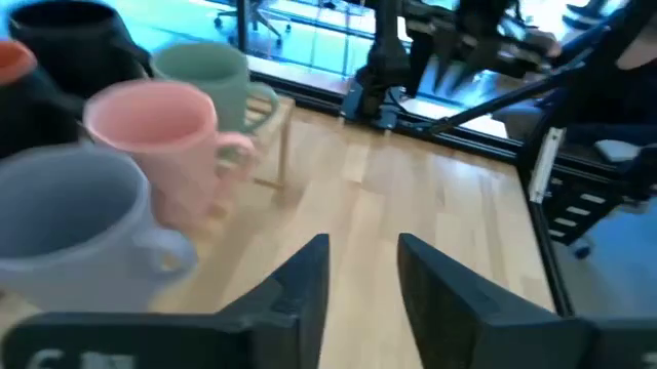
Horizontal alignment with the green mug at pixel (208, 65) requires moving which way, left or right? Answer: Left
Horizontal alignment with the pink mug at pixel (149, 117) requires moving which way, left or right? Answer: Left
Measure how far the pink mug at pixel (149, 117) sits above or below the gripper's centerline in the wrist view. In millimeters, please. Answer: 17 mm up
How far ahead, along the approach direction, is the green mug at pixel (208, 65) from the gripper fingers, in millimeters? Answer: 263 mm
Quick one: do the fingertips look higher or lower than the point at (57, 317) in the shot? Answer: Higher
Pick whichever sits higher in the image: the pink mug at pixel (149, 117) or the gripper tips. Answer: The pink mug at pixel (149, 117)
